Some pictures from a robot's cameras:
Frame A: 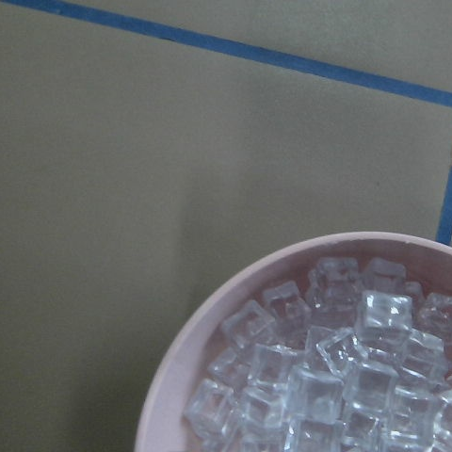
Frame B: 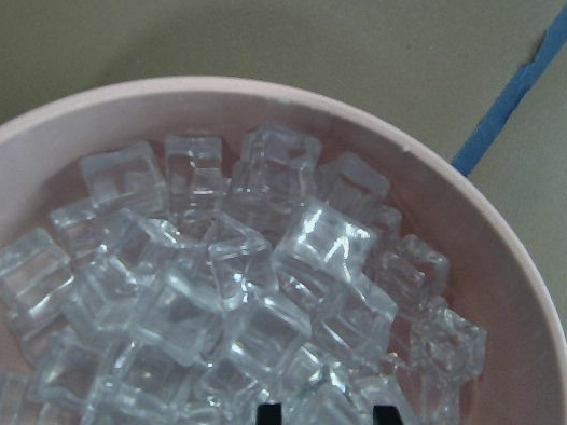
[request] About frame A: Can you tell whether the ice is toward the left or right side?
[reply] Right.
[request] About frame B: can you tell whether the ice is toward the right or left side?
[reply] Left.
